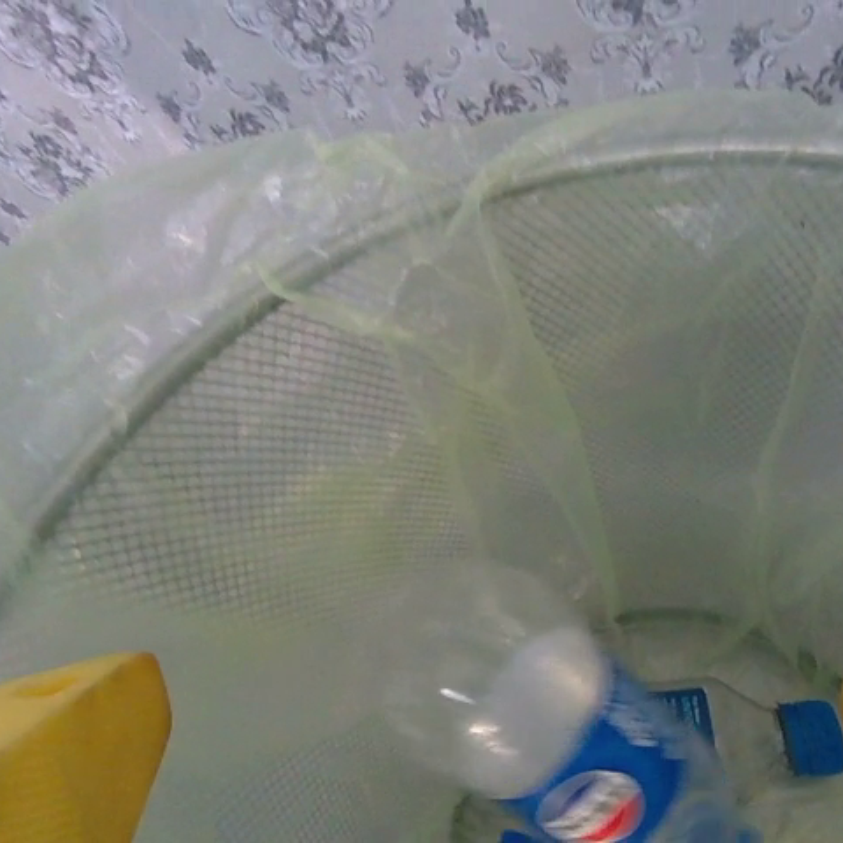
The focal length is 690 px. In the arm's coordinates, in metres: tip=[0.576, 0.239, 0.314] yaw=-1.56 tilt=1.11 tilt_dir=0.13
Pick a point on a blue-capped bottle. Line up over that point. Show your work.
Blue-capped bottle: pixel (808, 738)
Where the gripper would land: (612, 812)
Offset right in the picture: about 0.080 m
Offset up in the picture: about 0.046 m
Picture right, in the arm's axes = (cos(yaw), sin(yaw)) = (cos(-1.56), sin(-1.56)) = (0.011, -1.000)
Picture up, in the arm's axes = (-sin(yaw), cos(yaw)) = (1.000, 0.011)
Move = offset right * picture right + offset up * picture up = 0.080 * (0.011, -1.000) + 0.046 * (1.000, 0.011) = (0.047, -0.079) m
New position = tip + move = (0.576, 0.239) + (0.047, -0.079) = (0.623, 0.160) m
Distance to move = sqrt(0.047^2 + (-0.079)^2) = 0.092 m
Already lined up (within 0.02 m)? 0.092 >= 0.02, so no
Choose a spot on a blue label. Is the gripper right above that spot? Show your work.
Blue label: pixel (645, 754)
Where the gripper would land: (612, 812)
Offset right in the picture: about 0.011 m
Offset up in the picture: about 0.015 m
Picture right, in the arm's axes = (cos(yaw), sin(yaw)) = (cos(-1.56), sin(-1.56)) = (0.011, -1.000)
Picture up, in the arm's axes = (-sin(yaw), cos(yaw)) = (1.000, 0.011)
Move = offset right * picture right + offset up * picture up = 0.011 * (0.011, -1.000) + 0.015 * (1.000, 0.011) = (0.015, -0.011) m
New position = tip + move = (0.576, 0.239) + (0.015, -0.011) = (0.591, 0.228) m
Distance to move = sqrt(0.015^2 + (-0.011)^2) = 0.019 m
Lined up (within 0.02 m)? 0.019 < 0.02, so yes
